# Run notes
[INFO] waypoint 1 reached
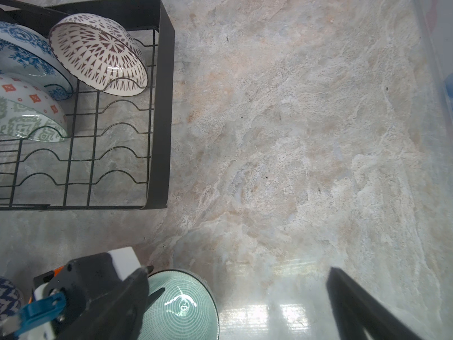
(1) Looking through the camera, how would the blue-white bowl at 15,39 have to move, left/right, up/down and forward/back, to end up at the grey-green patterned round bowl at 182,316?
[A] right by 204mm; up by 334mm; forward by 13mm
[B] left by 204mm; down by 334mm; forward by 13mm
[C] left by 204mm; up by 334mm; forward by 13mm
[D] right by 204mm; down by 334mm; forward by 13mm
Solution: [D]
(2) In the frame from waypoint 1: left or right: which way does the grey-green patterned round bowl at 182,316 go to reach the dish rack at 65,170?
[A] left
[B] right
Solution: [A]
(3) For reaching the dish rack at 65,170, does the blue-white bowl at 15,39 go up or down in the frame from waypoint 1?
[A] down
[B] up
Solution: [A]
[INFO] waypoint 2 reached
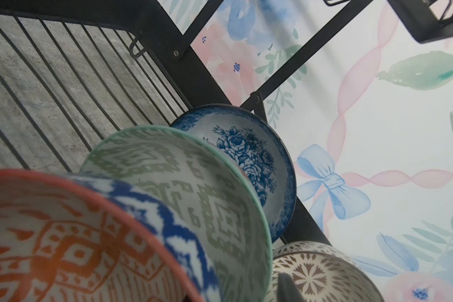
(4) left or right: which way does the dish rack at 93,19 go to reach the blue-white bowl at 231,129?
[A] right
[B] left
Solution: [A]
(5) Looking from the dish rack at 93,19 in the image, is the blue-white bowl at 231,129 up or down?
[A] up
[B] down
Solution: [B]
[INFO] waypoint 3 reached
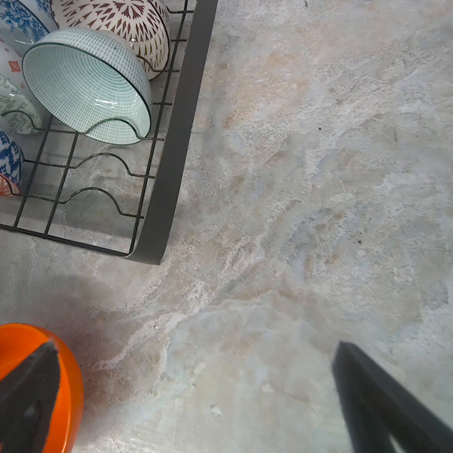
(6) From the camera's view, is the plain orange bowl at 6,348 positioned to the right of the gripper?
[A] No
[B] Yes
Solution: [A]
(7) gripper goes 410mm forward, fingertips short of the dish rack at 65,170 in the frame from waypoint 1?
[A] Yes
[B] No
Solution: [B]
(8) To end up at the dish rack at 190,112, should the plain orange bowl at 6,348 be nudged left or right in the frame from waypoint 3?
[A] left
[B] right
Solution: [B]
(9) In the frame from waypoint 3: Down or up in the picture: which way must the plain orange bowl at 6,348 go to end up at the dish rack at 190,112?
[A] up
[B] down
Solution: [A]
